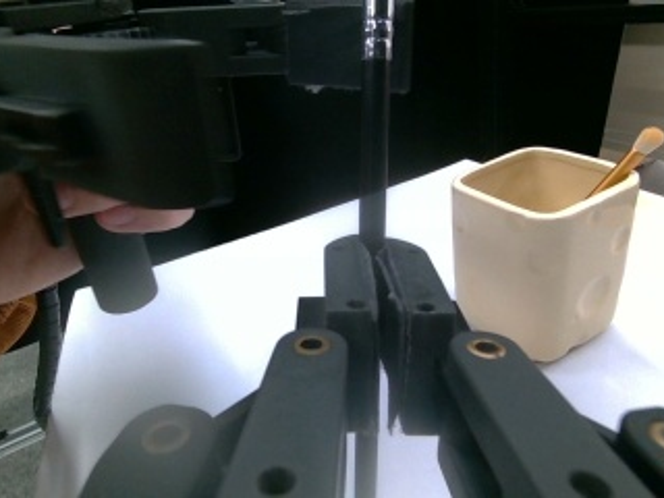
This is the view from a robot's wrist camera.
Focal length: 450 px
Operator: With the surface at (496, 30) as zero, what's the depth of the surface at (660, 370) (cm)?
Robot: -72.4
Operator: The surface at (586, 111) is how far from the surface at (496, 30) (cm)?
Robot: 40.9
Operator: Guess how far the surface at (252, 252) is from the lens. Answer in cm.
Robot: 48.1
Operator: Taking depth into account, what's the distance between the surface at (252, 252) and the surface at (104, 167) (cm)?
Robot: 41.5
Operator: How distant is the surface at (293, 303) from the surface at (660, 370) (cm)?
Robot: 25.8
